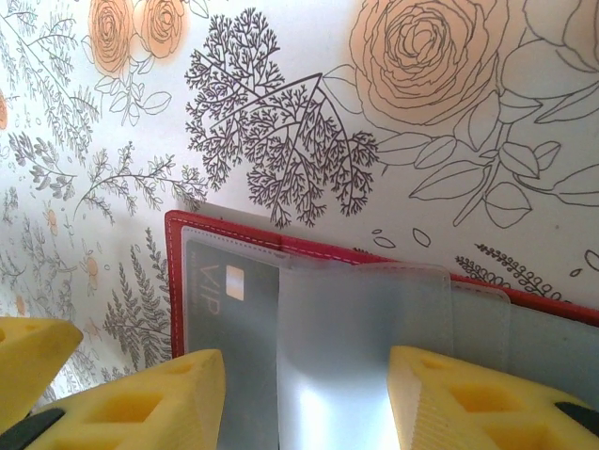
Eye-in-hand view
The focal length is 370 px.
<question>what depth is the point at (x=549, y=404) at
(a) 6.2 cm
(b) 1.7 cm
(c) 3.2 cm</question>
<answer>a</answer>
<question>Find the distance between the point at (x=559, y=126) and the camera.
(a) 7.1 cm
(b) 12.6 cm</question>
<answer>a</answer>
<question>Which is closer to the camera if you compare the point at (x=495, y=14) and the point at (x=193, y=81)?
(a) the point at (x=193, y=81)
(b) the point at (x=495, y=14)</question>
<answer>b</answer>
<question>Tell me how far into the scene the point at (x=97, y=409) sits, measured from the camera.
(a) 11.2 cm
(b) 19.3 cm
(c) 6.5 cm
(d) 3.8 cm</question>
<answer>c</answer>
<question>Compute the norm of the vector from the point at (x=549, y=404) to the point at (x=193, y=81).
(a) 21.8 cm
(b) 13.8 cm</question>
<answer>b</answer>
<question>How far would I have to move to get from the point at (x=563, y=266) to the point at (x=83, y=388) in a straight line?
(a) 20.9 cm
(b) 29.7 cm</question>
<answer>b</answer>
<question>Does the point at (x=83, y=388) or the point at (x=563, y=266) sit farther from the camera?
(a) the point at (x=83, y=388)
(b) the point at (x=563, y=266)</question>
<answer>a</answer>
